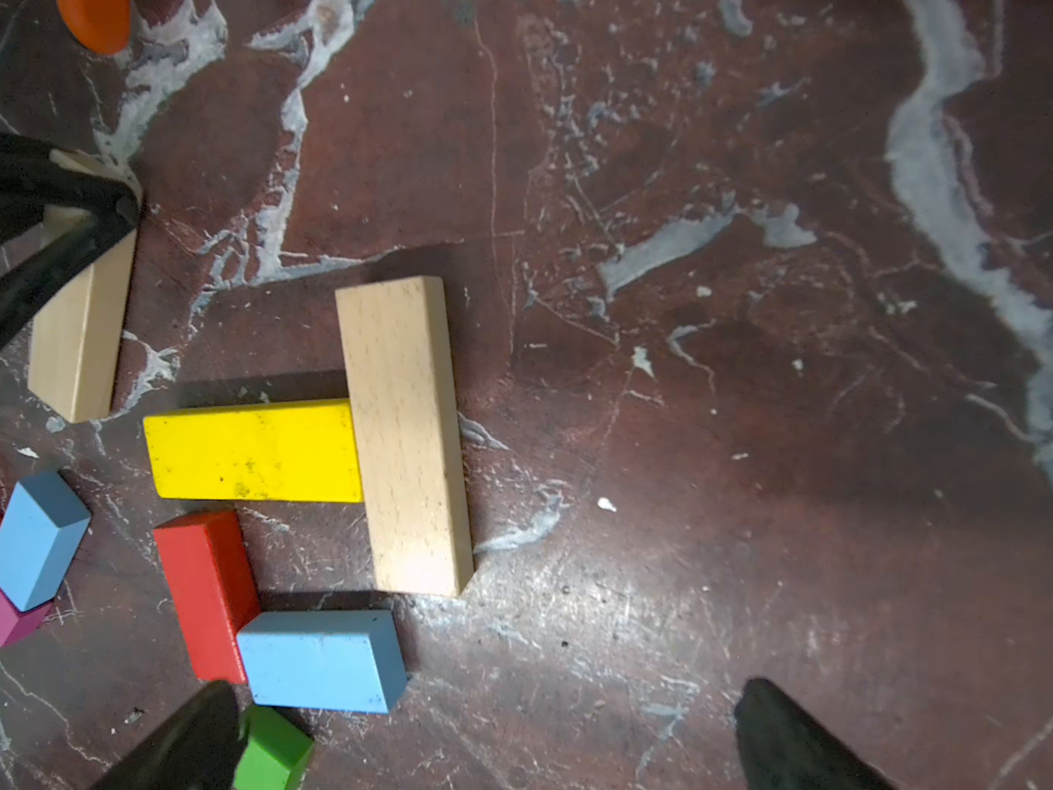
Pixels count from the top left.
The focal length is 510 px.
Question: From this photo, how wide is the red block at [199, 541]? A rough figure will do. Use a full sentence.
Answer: Measured across, the red block at [199, 541] comes to 3 centimeters.

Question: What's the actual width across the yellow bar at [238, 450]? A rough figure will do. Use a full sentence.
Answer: The real width of the yellow bar at [238, 450] is roughly 3 centimeters.

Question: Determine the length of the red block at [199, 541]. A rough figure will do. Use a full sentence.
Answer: The estimated length of the red block at [199, 541] is 6 centimeters.

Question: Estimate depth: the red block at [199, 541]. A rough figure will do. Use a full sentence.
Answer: The distance between the lens and the red block at [199, 541] is 19 centimeters.

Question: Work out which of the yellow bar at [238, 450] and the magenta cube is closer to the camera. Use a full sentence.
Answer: From the camera's viewpoint, the closer of the yellow bar at [238, 450] and the magenta cube is the yellow bar.

